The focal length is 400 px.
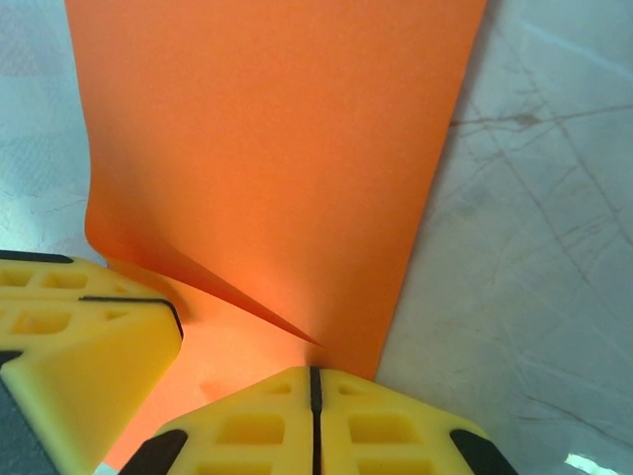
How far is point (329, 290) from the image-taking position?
0.080 metres

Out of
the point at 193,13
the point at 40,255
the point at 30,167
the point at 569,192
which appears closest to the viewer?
the point at 569,192

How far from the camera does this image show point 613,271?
0.051m

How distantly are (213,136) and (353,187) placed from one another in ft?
0.109

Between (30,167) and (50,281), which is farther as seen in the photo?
(30,167)

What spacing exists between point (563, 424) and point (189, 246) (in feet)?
0.281

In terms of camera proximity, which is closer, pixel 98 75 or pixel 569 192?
pixel 569 192

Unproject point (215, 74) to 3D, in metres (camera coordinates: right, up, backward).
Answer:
(-0.019, 0.031, -0.075)

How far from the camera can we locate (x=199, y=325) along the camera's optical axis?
0.370ft

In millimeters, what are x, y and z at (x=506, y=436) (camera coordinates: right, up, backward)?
(34, -36, -70)

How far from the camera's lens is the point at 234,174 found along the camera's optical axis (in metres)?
0.082

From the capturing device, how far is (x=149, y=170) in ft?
0.321

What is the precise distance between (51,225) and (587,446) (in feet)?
0.564

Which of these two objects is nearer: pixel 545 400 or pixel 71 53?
pixel 545 400

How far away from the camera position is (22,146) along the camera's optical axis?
13.5cm

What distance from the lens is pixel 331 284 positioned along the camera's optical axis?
0.079 meters

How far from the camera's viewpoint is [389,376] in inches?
3.16

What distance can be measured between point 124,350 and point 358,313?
56 mm

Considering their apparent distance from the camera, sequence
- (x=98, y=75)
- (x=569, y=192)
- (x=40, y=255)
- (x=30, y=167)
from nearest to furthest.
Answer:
(x=569, y=192), (x=98, y=75), (x=40, y=255), (x=30, y=167)

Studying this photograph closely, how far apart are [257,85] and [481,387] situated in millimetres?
66

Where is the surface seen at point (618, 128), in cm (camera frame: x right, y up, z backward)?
(3.5, 1.3, -4.5)

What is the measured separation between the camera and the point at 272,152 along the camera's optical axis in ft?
0.244
